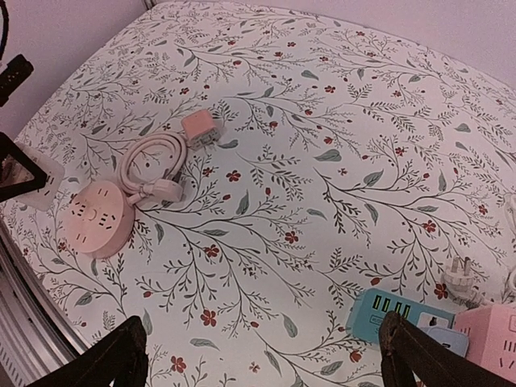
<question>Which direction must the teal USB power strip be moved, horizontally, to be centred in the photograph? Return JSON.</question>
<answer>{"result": "left"}</answer>
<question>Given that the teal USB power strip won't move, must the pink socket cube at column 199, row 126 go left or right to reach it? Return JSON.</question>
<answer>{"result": "right"}</answer>
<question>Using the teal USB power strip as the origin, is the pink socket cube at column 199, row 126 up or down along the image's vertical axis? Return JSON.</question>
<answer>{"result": "up"}</answer>
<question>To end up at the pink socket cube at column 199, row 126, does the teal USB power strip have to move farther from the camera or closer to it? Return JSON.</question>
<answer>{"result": "farther"}</answer>
